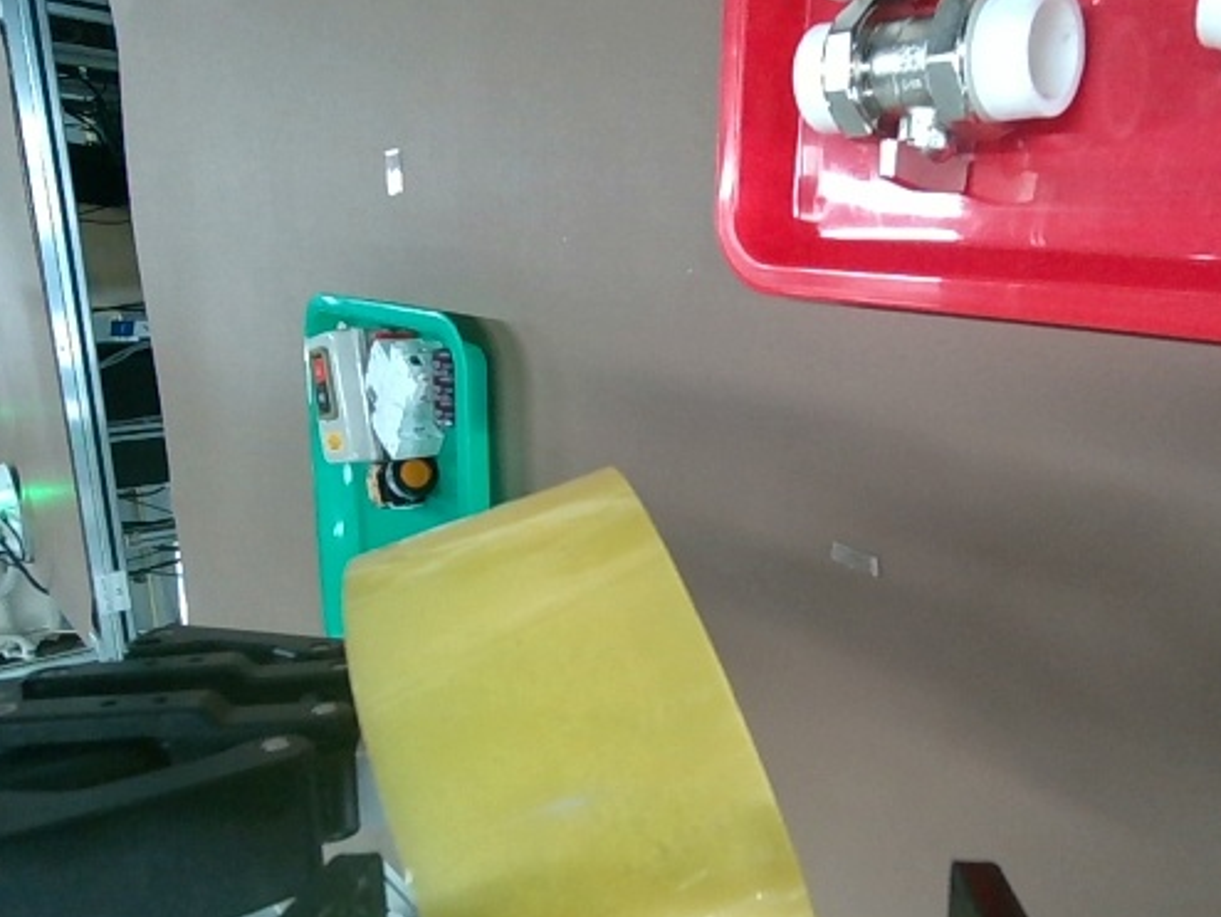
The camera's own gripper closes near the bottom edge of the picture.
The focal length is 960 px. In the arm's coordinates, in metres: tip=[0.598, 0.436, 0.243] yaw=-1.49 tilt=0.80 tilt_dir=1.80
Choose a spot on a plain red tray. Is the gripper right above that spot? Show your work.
Plain red tray: pixel (1204, 201)
Where the gripper would land: (677, 880)
Offset right in the picture ≈ -0.011 m (as if seen from straight overhead; perspective puts the point's pixel right of the landing spot)
Offset up in the picture ≈ 0.130 m
Picture right, in the arm's axes = (cos(yaw), sin(yaw)) = (cos(-1.49), sin(-1.49)) = (0.081, -0.997)
Picture up, in the arm's axes = (-sin(yaw), cos(yaw)) = (0.997, 0.081)
Move = offset right · picture right + offset up · picture up = -0.011 · (0.081, -0.997) + 0.130 · (0.997, 0.081) = (0.129, 0.021) m
New position = tip + move = (0.598, 0.436) + (0.129, 0.021) = (0.727, 0.457) m
Distance to move = √(0.129² + 0.021²) = 0.131 m
Lined up (within 0.02 m)? 0.131 ≥ 0.02, so no
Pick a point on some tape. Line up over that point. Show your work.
Tape: pixel (577, 799)
Where the gripper would land: (677, 880)
Offset right in the picture ≈ -0.012 m
Offset up in the picture ≈ 0.016 m
Picture right, in the arm's axes = (cos(yaw), sin(yaw)) = (cos(-1.49), sin(-1.49)) = (0.081, -0.997)
Picture up, in the arm's axes = (-sin(yaw), cos(yaw)) = (0.997, 0.081)
Move = offset right · picture right + offset up · picture up = -0.012 · (0.081, -0.997) + 0.016 · (0.997, 0.081) = (0.015, 0.013) m
New position = tip + move = (0.598, 0.436) + (0.015, 0.013) = (0.613, 0.449) m
Distance to move = √(0.015² + 0.013²) = 0.01985 m
Lined up to begin with (within 0.02 m)? 0.01985 < 0.02, so yes
